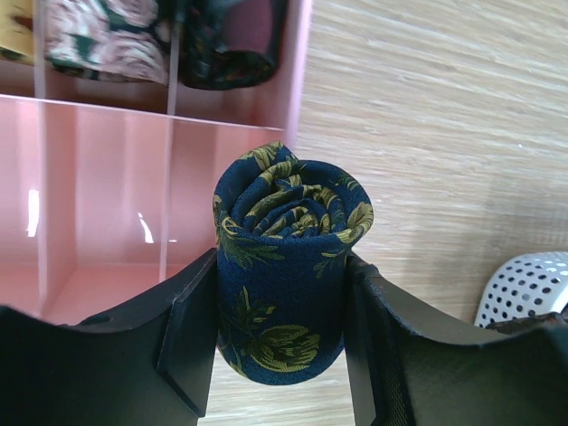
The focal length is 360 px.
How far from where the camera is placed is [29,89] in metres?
0.215

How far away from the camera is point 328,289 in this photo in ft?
0.367

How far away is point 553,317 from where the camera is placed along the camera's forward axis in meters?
0.243

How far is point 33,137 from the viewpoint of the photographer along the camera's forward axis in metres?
0.223

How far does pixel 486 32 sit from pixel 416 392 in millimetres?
335

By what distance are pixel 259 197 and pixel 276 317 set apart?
0.042 metres

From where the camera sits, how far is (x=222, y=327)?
0.125m

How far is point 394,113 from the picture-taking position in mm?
292

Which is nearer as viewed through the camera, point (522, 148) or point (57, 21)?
point (57, 21)

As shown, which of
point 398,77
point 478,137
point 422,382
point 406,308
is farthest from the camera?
point 478,137

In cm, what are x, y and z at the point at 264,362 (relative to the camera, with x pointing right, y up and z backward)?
(-0.6, -5.0, -11.7)

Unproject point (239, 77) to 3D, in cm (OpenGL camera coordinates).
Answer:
(-2.3, 7.0, -18.3)

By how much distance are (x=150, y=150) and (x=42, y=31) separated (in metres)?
0.096

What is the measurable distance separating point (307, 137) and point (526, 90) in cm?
22.2

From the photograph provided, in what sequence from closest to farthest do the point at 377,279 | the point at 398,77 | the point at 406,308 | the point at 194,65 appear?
1. the point at 406,308
2. the point at 377,279
3. the point at 194,65
4. the point at 398,77

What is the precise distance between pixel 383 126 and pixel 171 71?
0.601ft

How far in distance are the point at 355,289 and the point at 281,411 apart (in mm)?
264

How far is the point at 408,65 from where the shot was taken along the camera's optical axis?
11.26 inches

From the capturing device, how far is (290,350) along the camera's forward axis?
115 millimetres

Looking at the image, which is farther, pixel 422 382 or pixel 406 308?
pixel 406 308

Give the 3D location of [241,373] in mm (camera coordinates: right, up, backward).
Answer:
(-15, -56, -123)

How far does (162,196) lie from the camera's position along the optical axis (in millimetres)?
254

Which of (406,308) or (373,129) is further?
(373,129)
